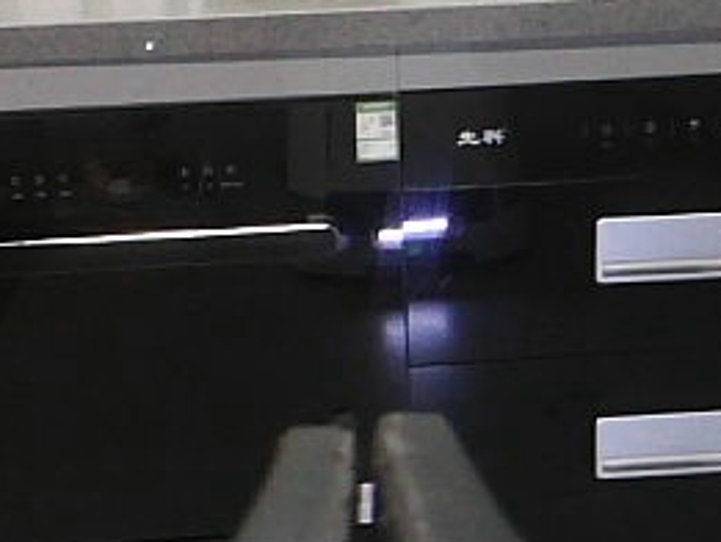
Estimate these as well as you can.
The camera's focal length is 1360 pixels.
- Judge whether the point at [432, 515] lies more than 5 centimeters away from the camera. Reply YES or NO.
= YES
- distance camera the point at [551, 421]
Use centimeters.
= 156.0
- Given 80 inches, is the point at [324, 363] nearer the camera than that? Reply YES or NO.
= YES
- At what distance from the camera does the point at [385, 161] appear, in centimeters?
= 144.0
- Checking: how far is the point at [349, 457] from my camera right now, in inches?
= 4.3
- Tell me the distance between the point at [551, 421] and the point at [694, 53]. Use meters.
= 0.441
